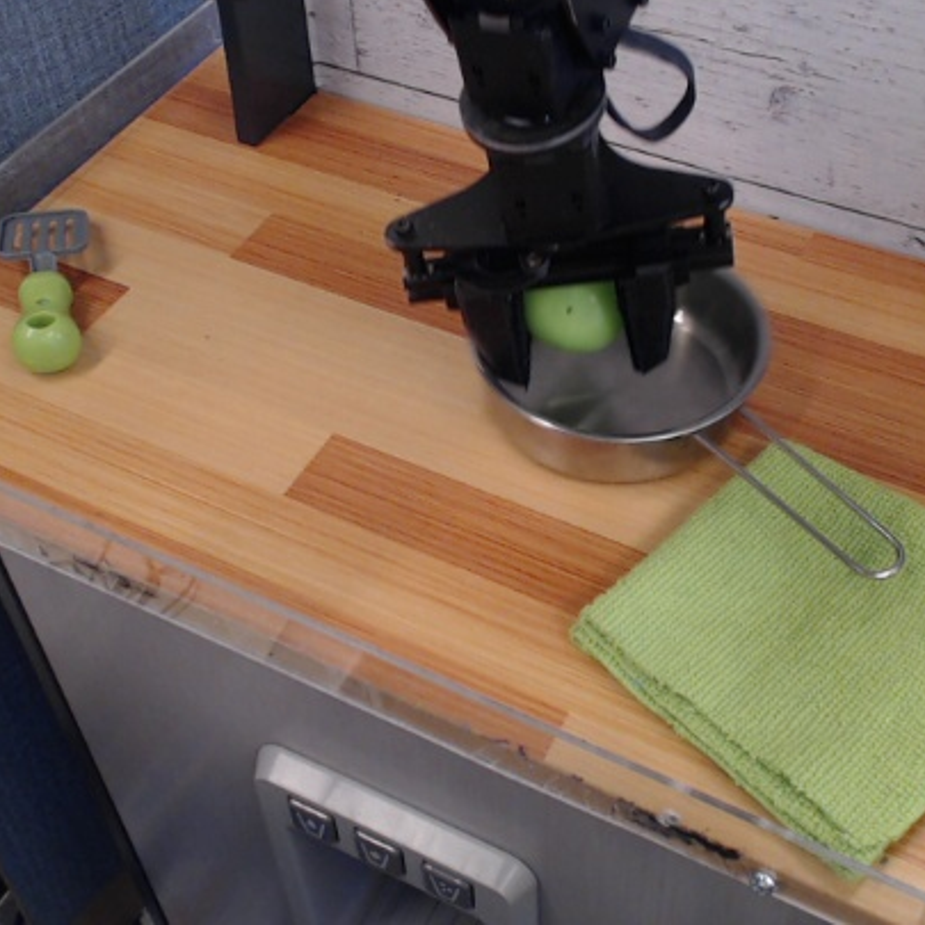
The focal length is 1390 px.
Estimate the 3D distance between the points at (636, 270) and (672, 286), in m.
0.012
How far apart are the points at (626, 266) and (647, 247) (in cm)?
0.8
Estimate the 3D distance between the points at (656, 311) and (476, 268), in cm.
5.6
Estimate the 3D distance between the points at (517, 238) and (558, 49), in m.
0.070
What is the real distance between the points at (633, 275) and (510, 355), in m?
0.051
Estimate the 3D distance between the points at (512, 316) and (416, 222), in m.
0.046
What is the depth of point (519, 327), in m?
0.454
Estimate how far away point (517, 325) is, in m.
0.448
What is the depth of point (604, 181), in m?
0.411
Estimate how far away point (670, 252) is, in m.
0.409
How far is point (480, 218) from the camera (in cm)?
41.0
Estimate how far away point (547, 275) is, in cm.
42.2
